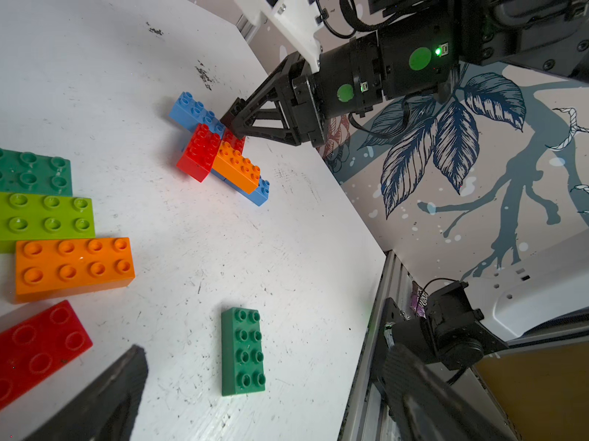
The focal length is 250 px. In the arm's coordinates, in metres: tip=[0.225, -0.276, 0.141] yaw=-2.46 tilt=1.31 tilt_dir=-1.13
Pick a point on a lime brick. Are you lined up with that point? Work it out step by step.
Lime brick: pixel (0, 218)
Spot straight below the gripper: (139, 401)
Offset right in the image ≈ -0.116 m
Offset up in the image ≈ 0.071 m
Image right, in the arm's axes = (cos(yaw), sin(yaw)) = (cos(-2.46), sin(-2.46)) = (-0.777, -0.630)
Image up, in the arm's axes = (-sin(yaw), cos(yaw)) = (0.630, -0.777)
Move = offset right × image right + offset up × image up = -0.116 × (-0.777, -0.630) + 0.071 × (0.630, -0.777) = (0.135, 0.018) m
Goal = tip + move = (0.225, -0.276) + (0.135, 0.018) = (0.360, -0.258) m
Distance to move = √(0.135² + 0.018²) = 0.136 m
Lined up (within 0.02 m)? 0.136 ≥ 0.02, so no
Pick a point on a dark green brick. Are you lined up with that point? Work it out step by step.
Dark green brick: pixel (243, 368)
Spot straight below the gripper: (139, 401)
Offset right in the image ≈ 0.072 m
Offset up in the image ≈ 0.025 m
Image right, in the arm's axes = (cos(yaw), sin(yaw)) = (cos(-2.46), sin(-2.46)) = (-0.777, -0.630)
Image up, in the arm's axes = (-sin(yaw), cos(yaw)) = (0.630, -0.777)
Move = offset right × image right + offset up × image up = 0.072 × (-0.777, -0.630) + 0.025 × (0.630, -0.777) = (-0.040, -0.065) m
Goal = tip + move = (0.225, -0.276) + (-0.040, -0.065) = (0.185, -0.341) m
Distance to move = √((-0.040)² + (-0.065)²) = 0.076 m
Lined up (within 0.02 m)? 0.076 ≥ 0.02, so no
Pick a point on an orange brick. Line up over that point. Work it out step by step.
Orange brick: pixel (71, 267)
Spot straight below the gripper: (139, 401)
Offset right in the image ≈ -0.072 m
Offset up in the image ≈ 0.057 m
Image right, in the arm's axes = (cos(yaw), sin(yaw)) = (cos(-2.46), sin(-2.46)) = (-0.777, -0.630)
Image up, in the arm's axes = (-sin(yaw), cos(yaw)) = (0.630, -0.777)
Move = offset right × image right + offset up × image up = -0.072 × (-0.777, -0.630) + 0.057 × (0.630, -0.777) = (0.092, 0.001) m
Goal = tip + move = (0.225, -0.276) + (0.092, 0.001) = (0.317, -0.275) m
Distance to move = √(0.092² + 0.001²) = 0.092 m
Lined up before moving (within 0.02 m)? 0.092 ≥ 0.02, so no
